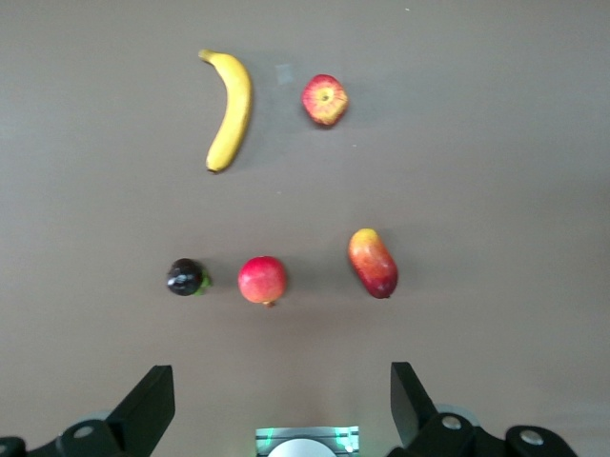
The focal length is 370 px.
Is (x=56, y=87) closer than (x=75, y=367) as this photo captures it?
Yes

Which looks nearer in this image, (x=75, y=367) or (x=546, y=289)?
(x=546, y=289)

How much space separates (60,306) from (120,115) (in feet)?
1.19

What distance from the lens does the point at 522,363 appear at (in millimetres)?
670

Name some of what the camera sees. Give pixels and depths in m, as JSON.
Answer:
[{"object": "apple", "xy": [325, 99], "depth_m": 0.547}, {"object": "banana", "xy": [231, 110], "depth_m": 0.570}]

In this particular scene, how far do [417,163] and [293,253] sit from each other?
0.851 feet

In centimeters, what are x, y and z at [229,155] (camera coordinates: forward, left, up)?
(59.6, 12.7, 12.4)

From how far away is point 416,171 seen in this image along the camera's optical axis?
61.4 cm

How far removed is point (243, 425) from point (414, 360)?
34.7cm

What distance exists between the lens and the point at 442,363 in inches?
26.50

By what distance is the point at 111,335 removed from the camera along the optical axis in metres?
0.68

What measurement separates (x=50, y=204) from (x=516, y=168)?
31.34 inches

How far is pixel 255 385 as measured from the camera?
0.69 metres

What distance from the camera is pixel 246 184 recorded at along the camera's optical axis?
62.4cm

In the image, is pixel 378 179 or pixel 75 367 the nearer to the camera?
pixel 378 179

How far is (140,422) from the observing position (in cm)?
12.1

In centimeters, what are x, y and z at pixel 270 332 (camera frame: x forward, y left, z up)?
(66.9, 6.8, -18.2)

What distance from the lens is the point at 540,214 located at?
24.42 inches
